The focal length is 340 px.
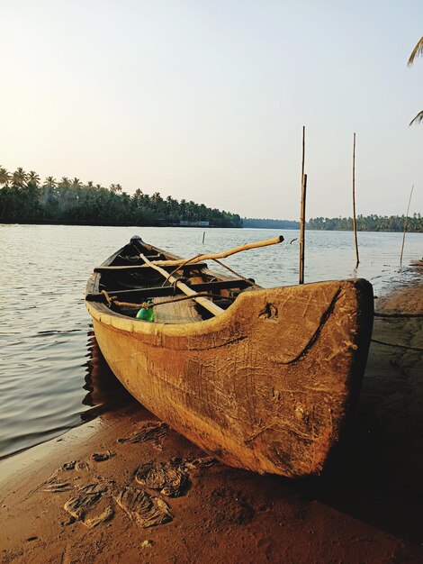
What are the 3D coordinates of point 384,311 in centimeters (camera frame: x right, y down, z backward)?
(381, 64, -754)

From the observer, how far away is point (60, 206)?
74.5 meters

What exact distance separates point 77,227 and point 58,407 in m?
75.3

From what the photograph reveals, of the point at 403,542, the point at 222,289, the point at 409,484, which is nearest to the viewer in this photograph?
the point at 403,542

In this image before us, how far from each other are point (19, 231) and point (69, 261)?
3342 cm

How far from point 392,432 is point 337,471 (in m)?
0.67

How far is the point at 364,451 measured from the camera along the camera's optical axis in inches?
92.4

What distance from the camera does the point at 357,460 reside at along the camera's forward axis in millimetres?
2254

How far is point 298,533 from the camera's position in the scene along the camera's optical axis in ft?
5.58

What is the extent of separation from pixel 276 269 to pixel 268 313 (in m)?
17.3

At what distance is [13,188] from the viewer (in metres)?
62.9

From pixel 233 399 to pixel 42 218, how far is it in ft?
258

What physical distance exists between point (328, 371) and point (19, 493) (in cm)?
205

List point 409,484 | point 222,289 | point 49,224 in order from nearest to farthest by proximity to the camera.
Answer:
1. point 409,484
2. point 222,289
3. point 49,224

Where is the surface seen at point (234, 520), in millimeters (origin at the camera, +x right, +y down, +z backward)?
(120, 1245, -1795)

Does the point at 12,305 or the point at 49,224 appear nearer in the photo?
the point at 12,305

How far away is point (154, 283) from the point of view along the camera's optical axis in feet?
23.5

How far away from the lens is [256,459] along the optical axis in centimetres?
186

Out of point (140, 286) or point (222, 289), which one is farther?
point (140, 286)

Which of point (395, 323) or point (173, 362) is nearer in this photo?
point (173, 362)

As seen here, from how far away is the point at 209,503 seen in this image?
1.91 metres

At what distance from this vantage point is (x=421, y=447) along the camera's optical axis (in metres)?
2.33

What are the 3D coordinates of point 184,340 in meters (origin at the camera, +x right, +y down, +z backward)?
(-0.16, 0.34, -2.03)
